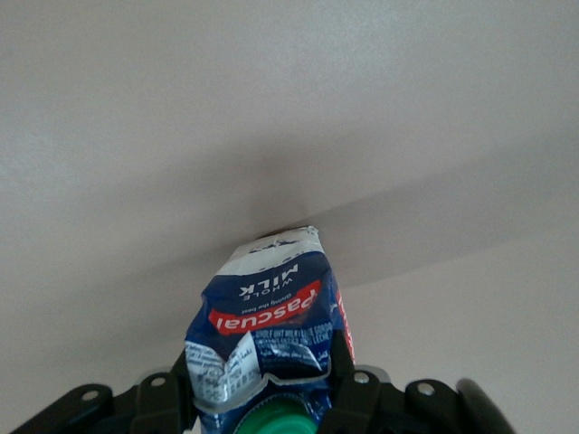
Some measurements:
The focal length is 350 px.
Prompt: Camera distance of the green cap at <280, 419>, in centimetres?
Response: around 11.4 cm

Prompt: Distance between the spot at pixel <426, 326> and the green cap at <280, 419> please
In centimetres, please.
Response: around 28.3 cm

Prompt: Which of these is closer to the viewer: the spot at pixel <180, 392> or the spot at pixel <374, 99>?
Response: the spot at pixel <180, 392>

